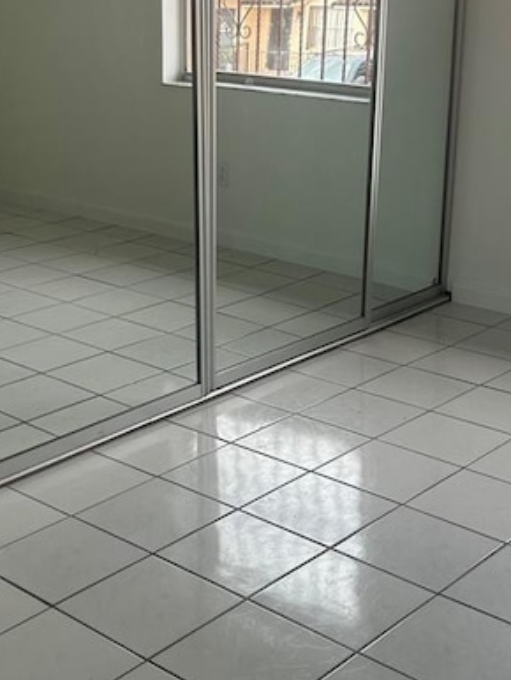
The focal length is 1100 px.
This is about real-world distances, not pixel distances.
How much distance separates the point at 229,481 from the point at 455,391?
41.2 inches

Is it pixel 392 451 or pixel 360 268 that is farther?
pixel 360 268

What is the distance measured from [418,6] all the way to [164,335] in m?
1.71

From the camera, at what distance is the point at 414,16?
14.1ft

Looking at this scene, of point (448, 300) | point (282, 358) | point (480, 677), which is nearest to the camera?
point (480, 677)

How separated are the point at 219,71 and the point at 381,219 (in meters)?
1.18

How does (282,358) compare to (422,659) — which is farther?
(282,358)

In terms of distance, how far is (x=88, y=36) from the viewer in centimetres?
326

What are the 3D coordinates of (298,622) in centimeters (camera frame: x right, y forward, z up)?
(10, 254, -64)

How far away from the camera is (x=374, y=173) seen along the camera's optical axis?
14.0ft

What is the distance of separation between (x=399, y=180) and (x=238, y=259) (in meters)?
0.96

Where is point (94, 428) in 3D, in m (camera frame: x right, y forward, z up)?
(-0.50, 3.45, -0.27)

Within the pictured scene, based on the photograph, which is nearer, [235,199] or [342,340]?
[235,199]

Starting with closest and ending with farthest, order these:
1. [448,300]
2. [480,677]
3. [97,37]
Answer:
1. [480,677]
2. [97,37]
3. [448,300]

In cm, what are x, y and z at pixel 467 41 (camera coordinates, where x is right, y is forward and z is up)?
(89, 456, 125)

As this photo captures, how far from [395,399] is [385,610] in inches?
51.3

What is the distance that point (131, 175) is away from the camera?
353 cm

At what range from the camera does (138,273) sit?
369cm

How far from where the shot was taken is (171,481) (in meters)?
3.20

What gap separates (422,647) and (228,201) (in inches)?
67.2

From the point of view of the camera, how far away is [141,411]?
3.60 m

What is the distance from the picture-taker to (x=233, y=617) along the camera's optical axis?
2.55 m

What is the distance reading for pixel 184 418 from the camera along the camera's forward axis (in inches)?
144
